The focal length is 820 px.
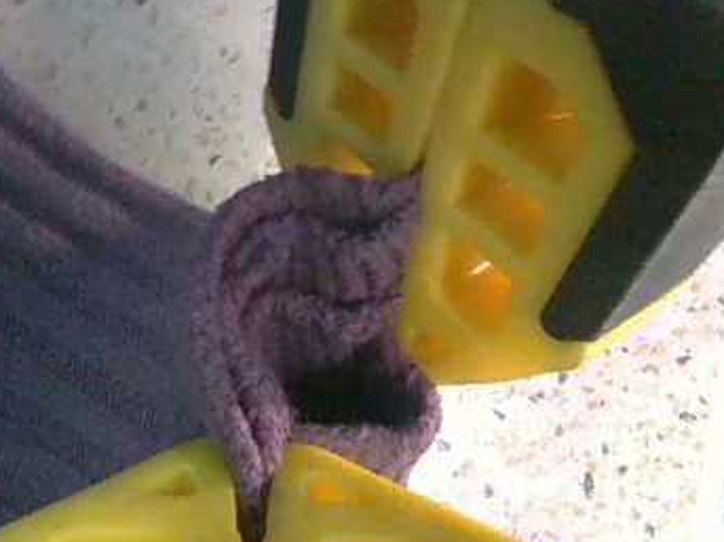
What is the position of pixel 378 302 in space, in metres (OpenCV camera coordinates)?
(0.002, 0.004, 0.103)

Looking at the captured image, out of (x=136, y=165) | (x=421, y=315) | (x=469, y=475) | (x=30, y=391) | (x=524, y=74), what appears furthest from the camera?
(x=469, y=475)

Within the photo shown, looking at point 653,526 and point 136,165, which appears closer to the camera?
point 136,165

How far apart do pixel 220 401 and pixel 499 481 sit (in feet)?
0.420

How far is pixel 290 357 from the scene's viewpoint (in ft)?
0.319

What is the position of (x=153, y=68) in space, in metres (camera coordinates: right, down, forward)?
(-0.047, -0.046, 0.179)

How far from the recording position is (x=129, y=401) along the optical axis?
0.524ft

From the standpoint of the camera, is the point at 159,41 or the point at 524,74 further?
the point at 159,41

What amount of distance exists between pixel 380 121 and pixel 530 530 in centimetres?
13.0

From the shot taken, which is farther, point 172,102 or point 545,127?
point 172,102

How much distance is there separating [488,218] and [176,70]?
0.112 m

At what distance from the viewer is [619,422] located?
0.212 meters

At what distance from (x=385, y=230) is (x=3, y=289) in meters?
0.096

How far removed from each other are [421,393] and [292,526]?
1.35 inches

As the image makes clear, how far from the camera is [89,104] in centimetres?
17.2

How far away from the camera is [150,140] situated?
0.578 ft

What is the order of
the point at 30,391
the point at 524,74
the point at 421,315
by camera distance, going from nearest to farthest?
the point at 524,74 → the point at 421,315 → the point at 30,391

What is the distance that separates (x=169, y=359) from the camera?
0.165m

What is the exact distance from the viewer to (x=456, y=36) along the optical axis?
0.268 feet

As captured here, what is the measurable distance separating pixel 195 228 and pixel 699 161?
12.1 cm

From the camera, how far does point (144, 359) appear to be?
0.534ft

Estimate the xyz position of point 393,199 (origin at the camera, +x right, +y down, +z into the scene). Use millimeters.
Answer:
(3, -8, 94)

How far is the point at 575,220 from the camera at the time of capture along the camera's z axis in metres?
0.082
